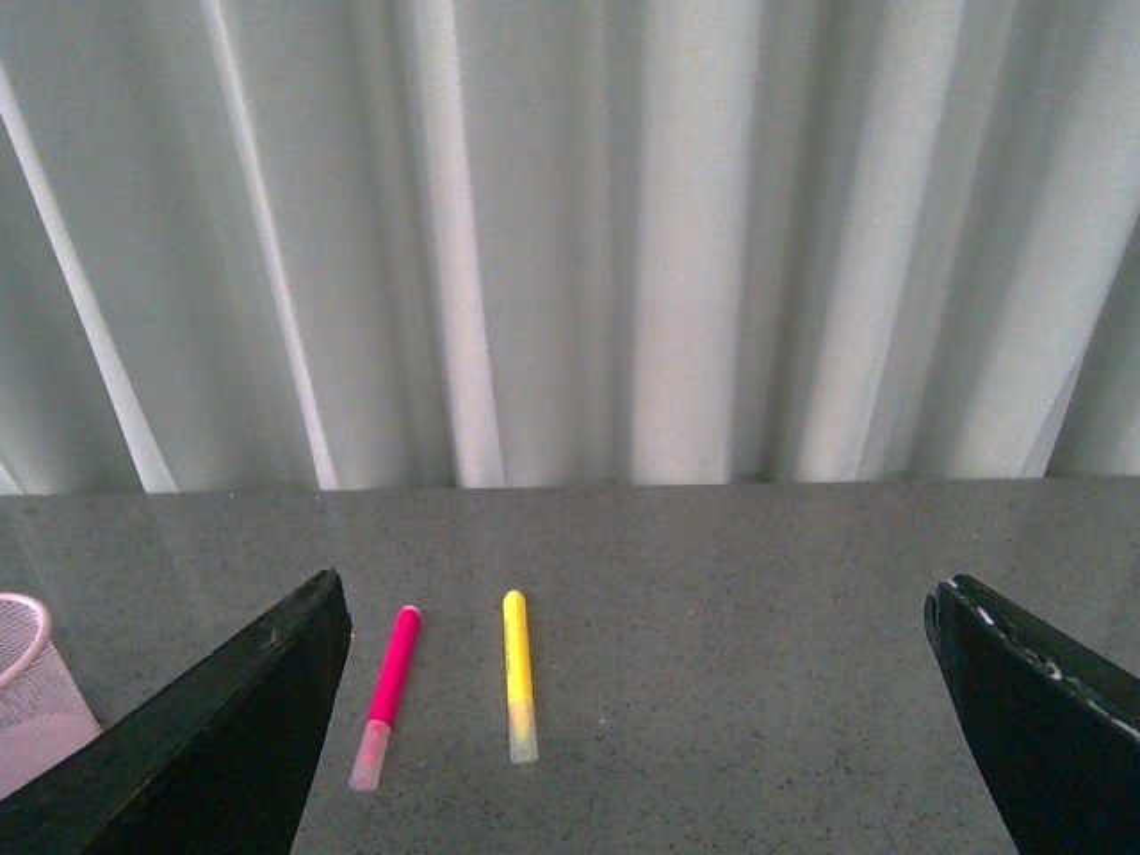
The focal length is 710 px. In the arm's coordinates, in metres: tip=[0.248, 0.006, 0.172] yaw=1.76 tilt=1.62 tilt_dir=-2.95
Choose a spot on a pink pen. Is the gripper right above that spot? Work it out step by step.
Pink pen: at (387, 692)
Spot straight below the gripper: below the picture
Error right in the picture ~ -0.130 m
Error up in the picture ~ 0.238 m
Picture right, in the arm's axes = (cos(yaw), sin(yaw)) = (cos(1.76), sin(1.76)) = (-0.188, 0.982)
Picture up, in the arm's axes = (-sin(yaw), cos(yaw)) = (-0.982, -0.188)
Move = error right * picture right + error up * picture up = -0.130 * (-0.188, 0.982) + 0.238 * (-0.982, -0.188) = (-0.209, -0.172) m
Target = tip + move = (0.248, 0.006) + (-0.209, -0.172) = (0.039, -0.166) m
Distance to move = sqrt((-0.209)**2 + (-0.172)**2) = 0.271 m
Lined up (within 0.02 m)? 0.271 >= 0.02, so no
